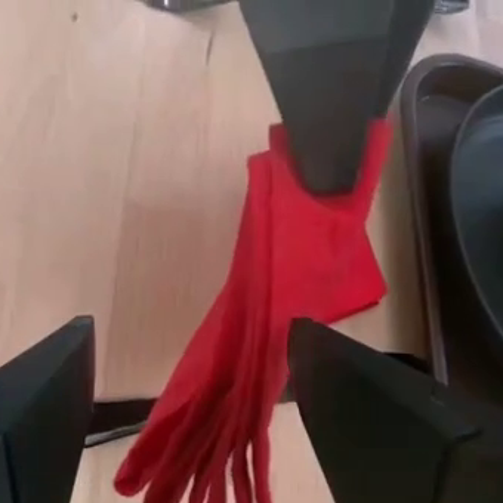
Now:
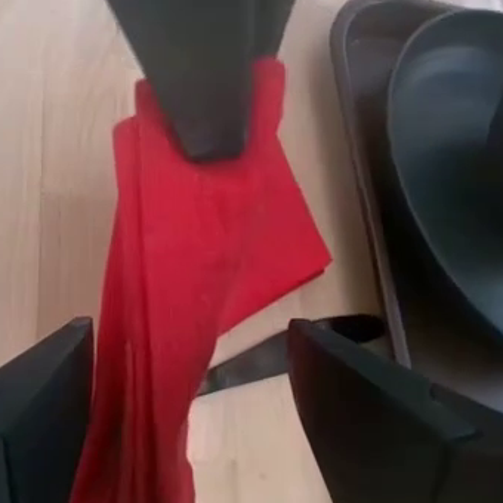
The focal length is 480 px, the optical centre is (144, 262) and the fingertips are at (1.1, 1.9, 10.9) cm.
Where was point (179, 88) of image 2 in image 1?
[311, 133]
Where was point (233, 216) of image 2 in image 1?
[341, 243]
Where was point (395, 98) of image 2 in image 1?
[460, 153]
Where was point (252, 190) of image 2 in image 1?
[356, 222]
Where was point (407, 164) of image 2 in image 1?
[464, 216]
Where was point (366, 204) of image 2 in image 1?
[421, 247]
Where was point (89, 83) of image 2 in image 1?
[177, 107]
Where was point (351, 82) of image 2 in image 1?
[417, 134]
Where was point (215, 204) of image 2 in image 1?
[328, 231]
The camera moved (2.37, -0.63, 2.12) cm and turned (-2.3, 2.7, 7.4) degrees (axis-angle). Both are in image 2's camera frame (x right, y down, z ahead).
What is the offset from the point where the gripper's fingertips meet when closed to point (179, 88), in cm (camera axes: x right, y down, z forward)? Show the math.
Match in image 1: (311, 133)
Lens distortion: small
Without the rotation = (311, 133) rotated by (2.3, -2.7, -7.4) degrees = (269, 95)
Parallax in x = 269 − 179 = 90 px
Pixels from centre = 269 − 144 = 125 px
Depth = (focal length × move right − pixels from centre × move ahead) ÷ parallax = (480 × 2.37 − 125 × 2.12) ÷ 90 = (1137.6 − 265) ÷ 90 = 872.6 ÷ 90 = 9.7 cm
Right of the camera = (x − centre x) × depth ÷ focal length = (179 − 144) × 9.7 ÷ 480 = 0.7 cm
Down from the camera = (y − centre y) × depth ÷ focal length = (88 − 262) × 9.7 ÷ 480 = -3.5 cm
Offset = (right, down, depth) − fingertips = (0.7, -3.5, 9.7) − (1.1, 1.9, 10.9) = (-0.4, -5.4, -1.2) cm
If I closed now, would that point be between the fingertips? no
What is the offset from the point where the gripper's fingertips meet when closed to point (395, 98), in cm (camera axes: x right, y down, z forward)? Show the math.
Match in image 1: (460, 153)
Lens distortion: small, but there's too little parallax to triangulate reliably
Depth by eye ≈ 29.3 cm
Right of the camera ≈ 15.5 cm
Down from the camera ≈ -10.1 cm
Offset = (right, down, depth) − fingertips = (15.5, -10.1, 29.3) − (1.1, 1.9, 10.9) = (14.4, -12.0, 18.4) cm
If I closed now, would that point be between the fingertips? no
